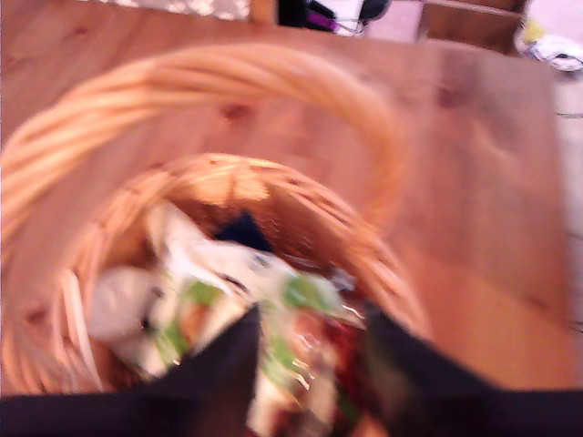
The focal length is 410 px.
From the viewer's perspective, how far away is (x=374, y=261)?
0.783 feet

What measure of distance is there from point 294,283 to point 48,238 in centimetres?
27.7

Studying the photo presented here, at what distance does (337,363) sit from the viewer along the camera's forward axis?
20.6cm

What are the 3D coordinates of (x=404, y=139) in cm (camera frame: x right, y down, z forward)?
(10.9, -8.6, 42.2)

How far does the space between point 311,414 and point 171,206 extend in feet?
0.49

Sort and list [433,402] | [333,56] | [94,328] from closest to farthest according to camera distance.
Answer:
[433,402], [94,328], [333,56]

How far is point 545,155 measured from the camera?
16.09 inches

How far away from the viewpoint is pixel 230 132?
0.43m

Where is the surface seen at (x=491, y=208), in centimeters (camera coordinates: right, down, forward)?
(17.8, -1.4, 38.0)

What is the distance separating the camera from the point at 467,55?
0.48 metres

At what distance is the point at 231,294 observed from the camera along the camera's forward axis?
20.2cm

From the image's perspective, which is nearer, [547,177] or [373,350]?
[373,350]

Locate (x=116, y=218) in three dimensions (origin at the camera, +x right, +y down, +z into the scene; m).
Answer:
(-0.107, -0.003, 0.243)

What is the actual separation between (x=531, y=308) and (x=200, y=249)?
0.890 ft

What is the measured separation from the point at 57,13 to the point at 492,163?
56.0 cm

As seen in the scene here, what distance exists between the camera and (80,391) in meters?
0.20

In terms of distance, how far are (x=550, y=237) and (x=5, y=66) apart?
61.2cm

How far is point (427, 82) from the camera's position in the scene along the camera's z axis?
46.1 centimetres

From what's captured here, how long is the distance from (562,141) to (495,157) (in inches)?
2.93

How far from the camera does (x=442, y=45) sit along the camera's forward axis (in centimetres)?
49.2

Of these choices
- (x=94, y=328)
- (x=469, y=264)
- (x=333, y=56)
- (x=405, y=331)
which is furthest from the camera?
(x=333, y=56)

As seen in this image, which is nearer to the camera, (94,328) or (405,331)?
(405,331)

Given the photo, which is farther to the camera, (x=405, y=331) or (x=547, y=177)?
(x=547, y=177)
